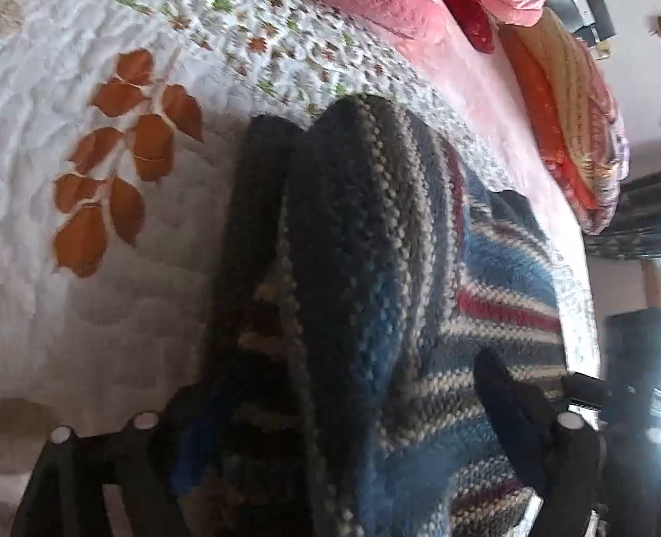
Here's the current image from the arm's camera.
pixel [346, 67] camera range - 210 millimetres
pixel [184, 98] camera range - 128 millimetres
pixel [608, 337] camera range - 280 millimetres
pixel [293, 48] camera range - 179 millimetres
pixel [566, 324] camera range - 524 millimetres
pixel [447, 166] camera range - 130 millimetres
